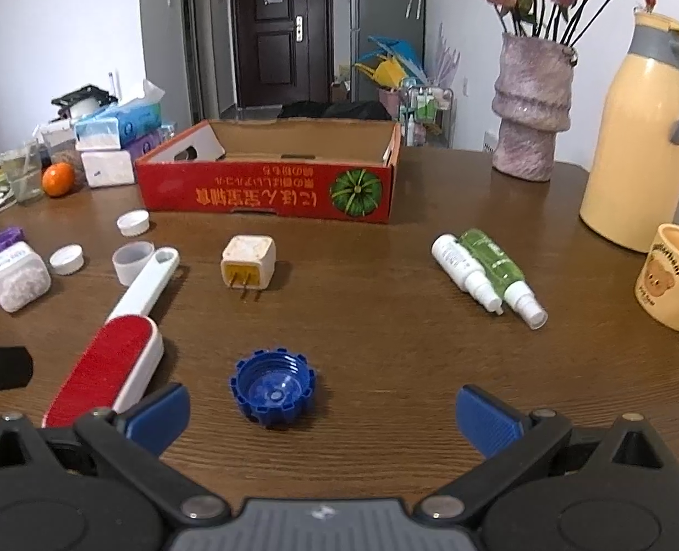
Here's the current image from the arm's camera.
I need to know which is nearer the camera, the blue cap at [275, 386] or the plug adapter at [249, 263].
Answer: blue cap
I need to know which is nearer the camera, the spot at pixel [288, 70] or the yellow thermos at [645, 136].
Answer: yellow thermos at [645, 136]
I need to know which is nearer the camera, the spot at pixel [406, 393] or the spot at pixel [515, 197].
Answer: spot at pixel [406, 393]
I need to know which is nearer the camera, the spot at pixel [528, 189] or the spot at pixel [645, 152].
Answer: spot at pixel [645, 152]
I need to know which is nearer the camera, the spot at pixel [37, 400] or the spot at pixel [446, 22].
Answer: spot at pixel [37, 400]
